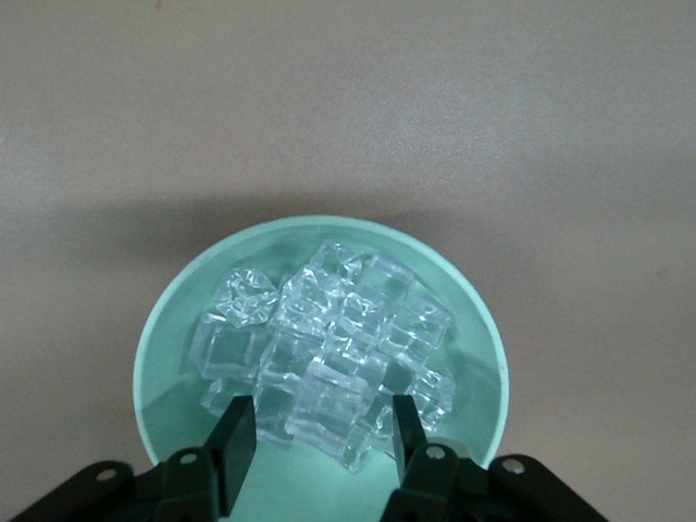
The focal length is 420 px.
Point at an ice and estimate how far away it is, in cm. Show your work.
Position in the image: (245, 298)
Opposite edges: (224, 277), (267, 316)
Size in pixels = sqrt((267 - 224)^2 + (316 - 277)^2) = 58 px
Physical size ≈ 2.4 cm
Depth = focal length * physical size / size in pixels = 420 * 2.4 / 58 = 17.4 cm
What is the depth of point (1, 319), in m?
0.199
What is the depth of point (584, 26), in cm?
17.7
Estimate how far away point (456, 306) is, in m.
0.161
